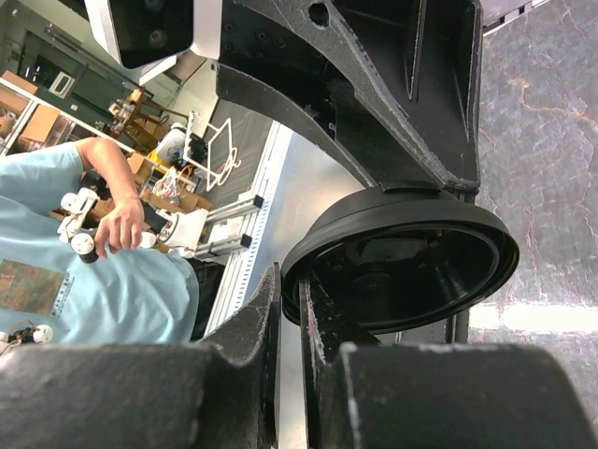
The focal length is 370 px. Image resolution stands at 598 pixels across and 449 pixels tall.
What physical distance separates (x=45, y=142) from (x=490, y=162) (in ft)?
11.462

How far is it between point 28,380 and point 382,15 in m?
0.161

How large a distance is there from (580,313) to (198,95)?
4.724 meters

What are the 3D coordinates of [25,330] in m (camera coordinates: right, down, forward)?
(-0.619, 0.240, 0.824)

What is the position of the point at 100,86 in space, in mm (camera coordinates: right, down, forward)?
(-2483, -1749, 4566)

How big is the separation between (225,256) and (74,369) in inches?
37.42

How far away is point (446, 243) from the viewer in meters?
0.146

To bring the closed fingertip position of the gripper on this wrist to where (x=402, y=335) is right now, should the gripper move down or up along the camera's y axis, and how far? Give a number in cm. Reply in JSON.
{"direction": "down", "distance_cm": 12.4}

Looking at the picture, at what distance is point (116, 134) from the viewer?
13.917 feet

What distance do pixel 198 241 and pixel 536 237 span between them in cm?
87.2

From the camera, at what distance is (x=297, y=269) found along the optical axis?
0.427ft

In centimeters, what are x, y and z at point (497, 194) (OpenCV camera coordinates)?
(25.7, -4.0, 46.7)

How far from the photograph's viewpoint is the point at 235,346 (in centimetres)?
7.4

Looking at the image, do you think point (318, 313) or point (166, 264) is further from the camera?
point (166, 264)

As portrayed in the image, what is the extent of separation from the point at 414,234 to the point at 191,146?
3774mm

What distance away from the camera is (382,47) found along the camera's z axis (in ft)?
0.458

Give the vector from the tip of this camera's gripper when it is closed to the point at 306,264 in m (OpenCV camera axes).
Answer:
(0.005, -0.007, -0.023)

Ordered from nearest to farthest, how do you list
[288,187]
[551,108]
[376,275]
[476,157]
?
[476,157] → [376,275] → [551,108] → [288,187]

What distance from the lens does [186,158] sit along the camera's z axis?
351.5 cm

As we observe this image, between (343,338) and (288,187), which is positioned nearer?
(343,338)

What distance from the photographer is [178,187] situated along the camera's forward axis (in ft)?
10.583

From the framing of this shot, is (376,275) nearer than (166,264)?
Yes

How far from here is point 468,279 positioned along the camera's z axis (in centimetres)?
15.1

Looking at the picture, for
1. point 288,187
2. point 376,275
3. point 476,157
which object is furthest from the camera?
point 288,187

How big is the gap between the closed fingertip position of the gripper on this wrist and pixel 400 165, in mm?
67

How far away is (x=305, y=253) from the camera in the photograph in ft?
0.394

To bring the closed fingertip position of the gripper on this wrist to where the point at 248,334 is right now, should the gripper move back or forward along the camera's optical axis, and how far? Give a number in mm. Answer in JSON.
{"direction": "back", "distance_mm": 66}
